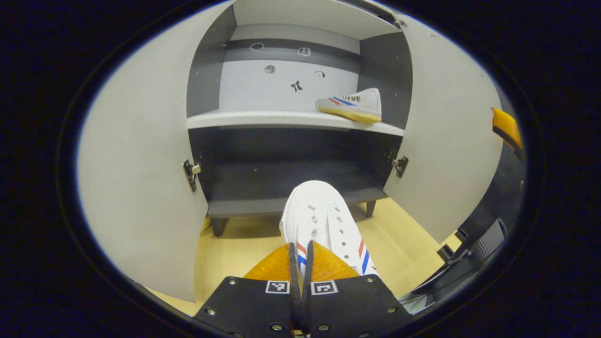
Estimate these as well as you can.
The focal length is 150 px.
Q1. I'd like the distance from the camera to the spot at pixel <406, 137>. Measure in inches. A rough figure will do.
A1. ~14 in.

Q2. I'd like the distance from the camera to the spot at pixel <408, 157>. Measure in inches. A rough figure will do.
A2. ~14 in.

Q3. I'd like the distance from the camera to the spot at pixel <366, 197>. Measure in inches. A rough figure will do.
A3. ~17 in.

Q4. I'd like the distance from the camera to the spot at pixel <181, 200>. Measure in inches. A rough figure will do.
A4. ~8 in.

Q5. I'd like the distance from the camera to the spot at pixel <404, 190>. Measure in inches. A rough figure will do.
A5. ~14 in.

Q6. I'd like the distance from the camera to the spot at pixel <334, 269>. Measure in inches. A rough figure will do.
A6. ~3 in.

